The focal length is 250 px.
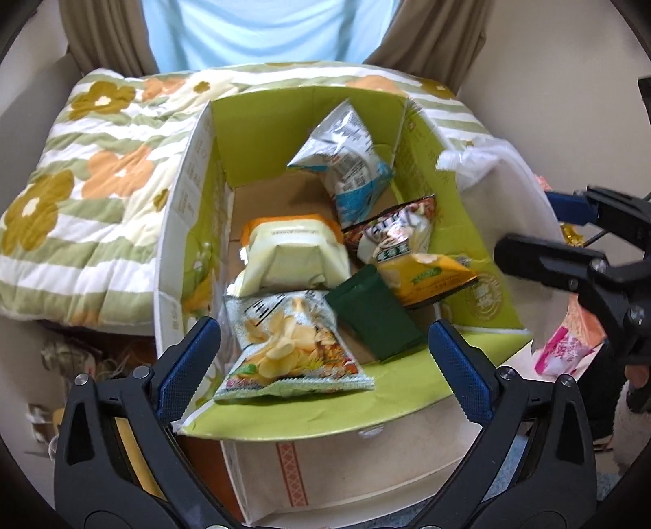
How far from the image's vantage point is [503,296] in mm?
170

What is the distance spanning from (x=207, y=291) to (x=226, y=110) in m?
0.19

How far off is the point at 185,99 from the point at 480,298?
3.358ft

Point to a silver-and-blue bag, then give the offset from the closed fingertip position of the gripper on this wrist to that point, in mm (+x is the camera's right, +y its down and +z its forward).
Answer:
(346, 162), offset (22, -126, 117)

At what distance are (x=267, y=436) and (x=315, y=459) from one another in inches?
5.46

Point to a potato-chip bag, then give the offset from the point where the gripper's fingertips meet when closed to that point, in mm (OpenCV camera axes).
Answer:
[291,349], offset (-23, 33, 31)

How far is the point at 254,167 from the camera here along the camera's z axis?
0.974ft

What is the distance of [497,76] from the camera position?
784 mm

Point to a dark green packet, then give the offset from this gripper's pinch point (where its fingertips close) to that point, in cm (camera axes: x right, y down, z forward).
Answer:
(374,311), offset (4.2, 1.6, 7.4)

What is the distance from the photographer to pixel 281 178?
0.32 m

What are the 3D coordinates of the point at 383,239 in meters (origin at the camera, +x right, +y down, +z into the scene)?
(0.053, -0.010, 0.224)

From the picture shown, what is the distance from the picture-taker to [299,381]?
0.16 meters

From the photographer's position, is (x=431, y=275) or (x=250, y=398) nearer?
(x=250, y=398)

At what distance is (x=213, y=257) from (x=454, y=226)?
24.0 centimetres

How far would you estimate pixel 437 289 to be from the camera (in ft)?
0.66

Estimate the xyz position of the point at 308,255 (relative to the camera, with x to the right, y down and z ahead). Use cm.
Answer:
(-1.5, 0.4, 21.8)

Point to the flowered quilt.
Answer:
(94, 171)

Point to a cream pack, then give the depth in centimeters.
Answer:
(293, 260), 21.6 centimeters

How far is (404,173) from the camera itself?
0.31 meters

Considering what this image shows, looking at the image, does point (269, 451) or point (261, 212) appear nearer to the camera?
point (269, 451)

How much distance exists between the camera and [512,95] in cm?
74.2

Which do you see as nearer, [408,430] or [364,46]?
[408,430]
